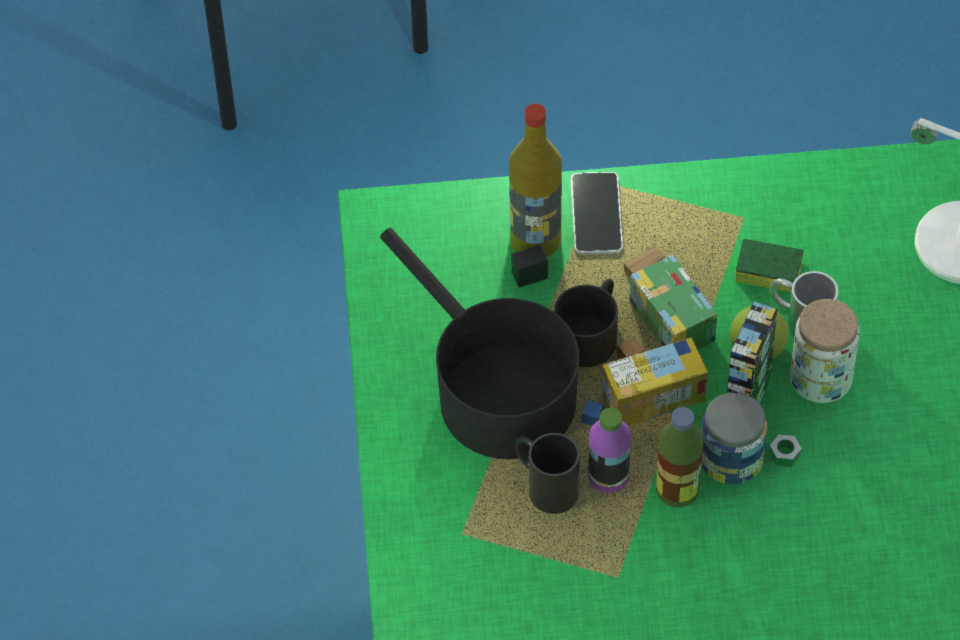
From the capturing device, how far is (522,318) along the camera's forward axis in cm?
424.3

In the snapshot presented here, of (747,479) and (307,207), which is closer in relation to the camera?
(747,479)

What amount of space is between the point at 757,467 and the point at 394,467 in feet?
1.667

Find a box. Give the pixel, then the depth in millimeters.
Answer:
(753, 353), 4071 millimeters

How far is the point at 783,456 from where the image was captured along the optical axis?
13.673 ft

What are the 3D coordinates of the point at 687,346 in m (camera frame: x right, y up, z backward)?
(0.293, -0.037, -4.207)

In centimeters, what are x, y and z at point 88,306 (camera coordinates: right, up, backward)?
(-66.8, 2.3, -509.3)

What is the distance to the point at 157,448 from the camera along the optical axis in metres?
4.928

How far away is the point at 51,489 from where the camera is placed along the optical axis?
4887mm

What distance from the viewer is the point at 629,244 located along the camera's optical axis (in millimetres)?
4403

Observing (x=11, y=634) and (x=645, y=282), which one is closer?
(x=645, y=282)

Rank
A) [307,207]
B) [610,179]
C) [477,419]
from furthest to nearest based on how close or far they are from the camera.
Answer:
[307,207], [610,179], [477,419]

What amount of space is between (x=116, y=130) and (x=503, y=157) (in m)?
0.692

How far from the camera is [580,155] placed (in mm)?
5259

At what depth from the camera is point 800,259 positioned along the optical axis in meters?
4.344

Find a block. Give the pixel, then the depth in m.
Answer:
(591, 412), 4.209 m

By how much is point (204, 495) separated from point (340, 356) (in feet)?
1.135

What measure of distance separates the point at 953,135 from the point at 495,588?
90.6 centimetres

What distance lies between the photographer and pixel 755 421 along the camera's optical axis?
4095mm
